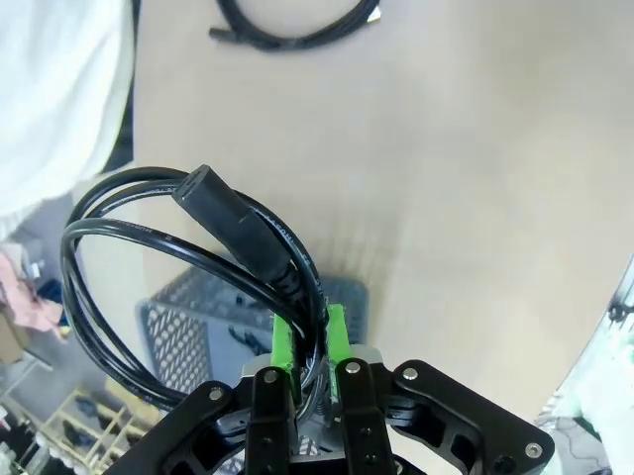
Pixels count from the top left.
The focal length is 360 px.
If I'm looking through this camera, how far away is point (150, 103)? Use cm. Answer in JSON.
Answer:
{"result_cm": 34.9}
Quick one: depth of point (590, 254)? Use cm. Answer in JSON.
Answer:
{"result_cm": 31.5}
Which is the closer of the two, point (434, 221) or point (434, 353)? Answer in JSON.
Answer:
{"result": "point (434, 221)"}
Estimate the distance between the camera and point (378, 212). Use cm. Answer in JSON.
Answer:
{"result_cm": 35.0}
